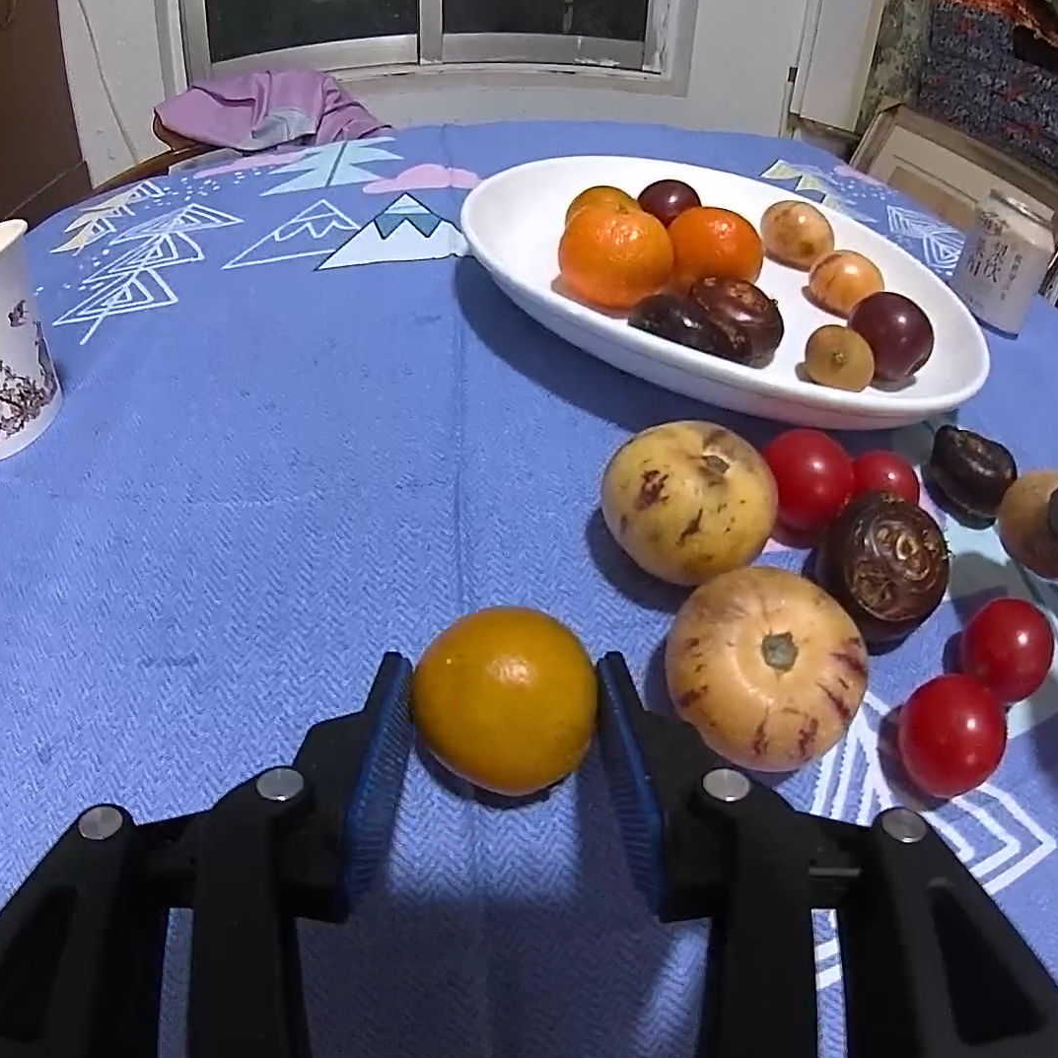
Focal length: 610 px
Does the width of the yellow-orange fruit @ (505, 699) exceed 9 cm?
no
For the dark brown fruit @ (884, 567) and the yellow-orange fruit @ (505, 699), which is farther from the camera?
the dark brown fruit
Estimate depth: the blue tablecloth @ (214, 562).
15.7 cm
Depth estimate for the white oval plate, please.
26.8 cm
